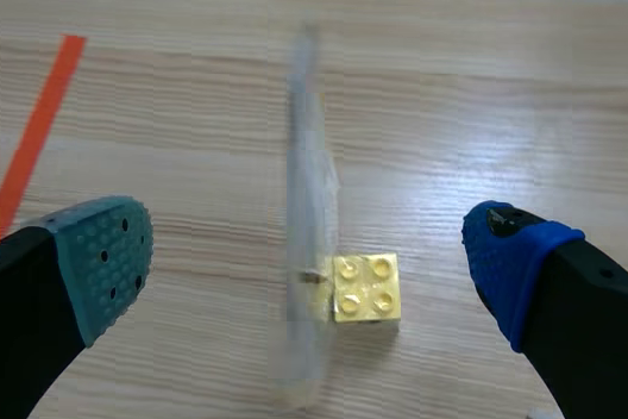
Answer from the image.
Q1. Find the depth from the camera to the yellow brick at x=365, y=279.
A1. 24.7cm

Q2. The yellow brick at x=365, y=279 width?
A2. 3.4cm

